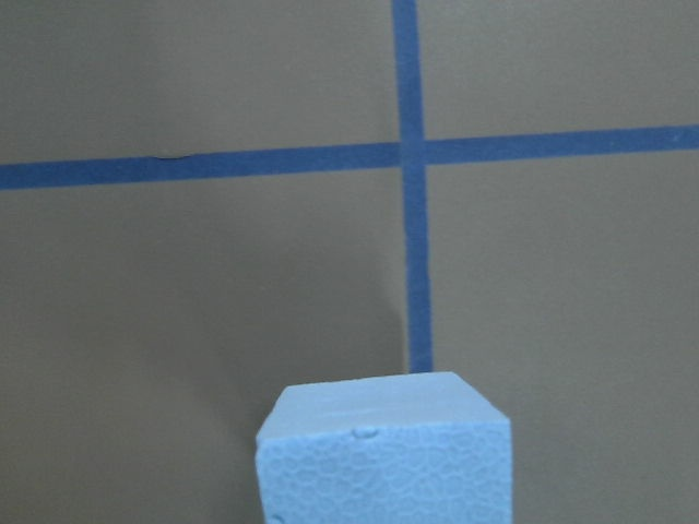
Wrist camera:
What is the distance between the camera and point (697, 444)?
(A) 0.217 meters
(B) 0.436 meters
A
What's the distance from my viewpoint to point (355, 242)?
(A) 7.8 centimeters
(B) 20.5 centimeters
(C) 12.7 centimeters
B
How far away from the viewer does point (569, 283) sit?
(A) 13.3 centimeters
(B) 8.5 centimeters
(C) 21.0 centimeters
C
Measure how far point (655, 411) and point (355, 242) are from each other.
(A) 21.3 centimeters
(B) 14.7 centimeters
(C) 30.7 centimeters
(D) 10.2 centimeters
B
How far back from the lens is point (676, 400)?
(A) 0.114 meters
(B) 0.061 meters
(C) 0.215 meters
C
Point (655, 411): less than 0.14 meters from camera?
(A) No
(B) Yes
A
